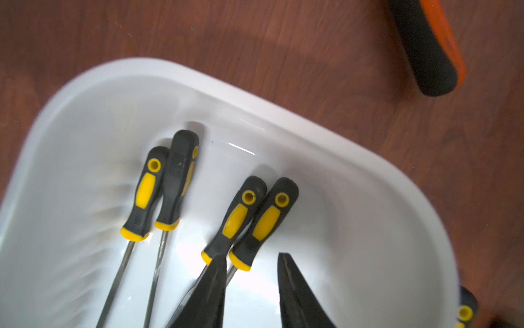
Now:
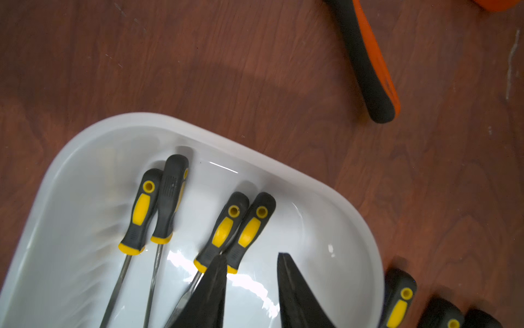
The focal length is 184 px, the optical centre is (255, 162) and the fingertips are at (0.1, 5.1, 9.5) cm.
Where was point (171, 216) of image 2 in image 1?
[178, 200]
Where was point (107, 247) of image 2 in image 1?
[107, 231]
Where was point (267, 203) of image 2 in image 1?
[288, 189]
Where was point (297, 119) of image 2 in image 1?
[325, 94]
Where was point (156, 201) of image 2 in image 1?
[162, 182]
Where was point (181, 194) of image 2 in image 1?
[189, 175]
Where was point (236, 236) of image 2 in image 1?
[250, 226]
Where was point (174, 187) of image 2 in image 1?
[181, 166]
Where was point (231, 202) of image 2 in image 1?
[245, 187]
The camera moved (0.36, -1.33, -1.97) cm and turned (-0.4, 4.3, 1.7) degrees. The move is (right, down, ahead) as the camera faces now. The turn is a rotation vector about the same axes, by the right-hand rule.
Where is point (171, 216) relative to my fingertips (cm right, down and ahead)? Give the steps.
Match in image 1: (178, 200)
Lens distortion: small
Without the rotation = (178, 200) rotated by (0.4, -4.3, -1.7) degrees = (163, 203)
Parallax in y = 203 − 216 = -13 px
Pixels from centre = 203 − 162 = 41 px
Depth = (focal length × move down − pixels from centre × move ahead) / parallax = (184 × (-1.33) − 41 × (-1.97)) / (-13) = (-244.72 − (-80.77)) / (-13) = -163.95 / (-13) = 12.6 cm
Right of the camera ≈ -5.7 cm
Down from the camera ≈ 3.5 cm
Offset = (right, down, depth) − fingertips = (-5.7, 3.5, 12.6) − (0.1, 5.1, 9.5) = (-5.8, -1.6, 3.1) cm
Is that point where the fingertips would close? no
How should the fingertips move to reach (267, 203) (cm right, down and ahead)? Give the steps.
Match in image 1: (288, 189)
Lens distortion: small, but non-square pixels can throw off triangulation
Depth by eye ≈ 13.4 cm
Right of the camera ≈ 0.8 cm
Down from the camera ≈ 2.8 cm
Offset = (right, down, depth) − fingertips = (0.8, 2.8, 13.4) − (0.1, 5.1, 9.5) = (0.7, -2.3, 3.9) cm
Is that point where the fingertips would close? no
